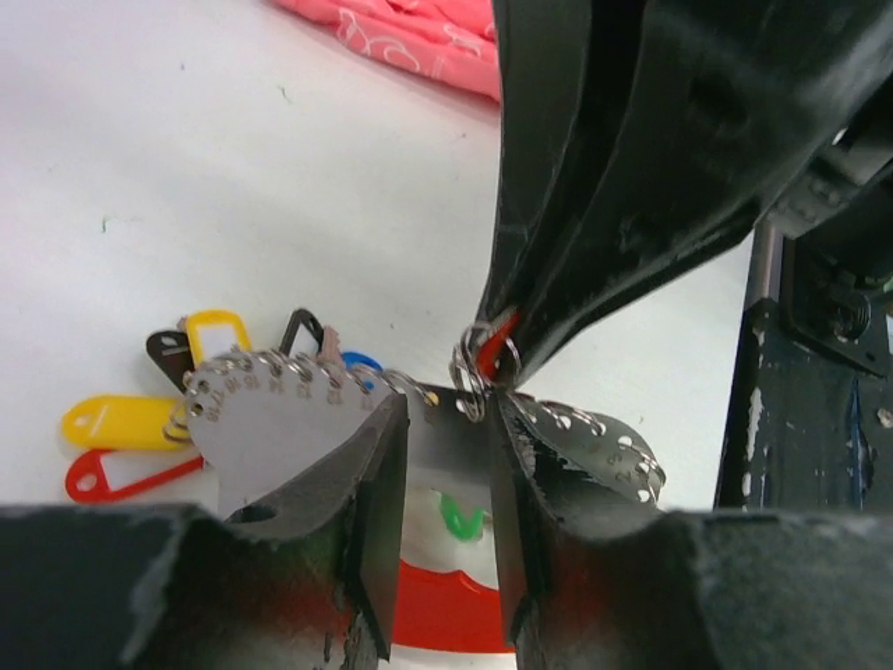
(1) Do you know how wide the yellow tag at <103, 422> is? Roughly is fine.
Solution: about 0.02 metres
(2) What's the depth to the yellow tag at <103, 422>? Roughly is fine.
Solution: about 0.19 metres
